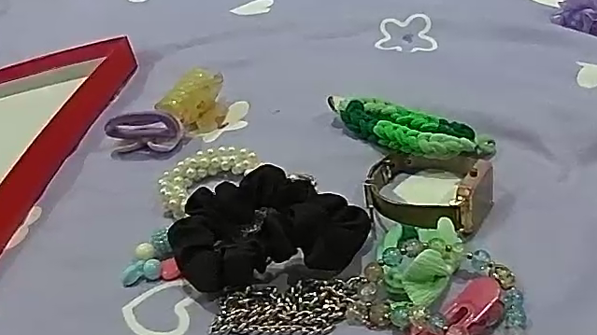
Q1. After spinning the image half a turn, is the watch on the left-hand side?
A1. yes

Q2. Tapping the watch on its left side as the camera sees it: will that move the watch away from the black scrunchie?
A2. yes

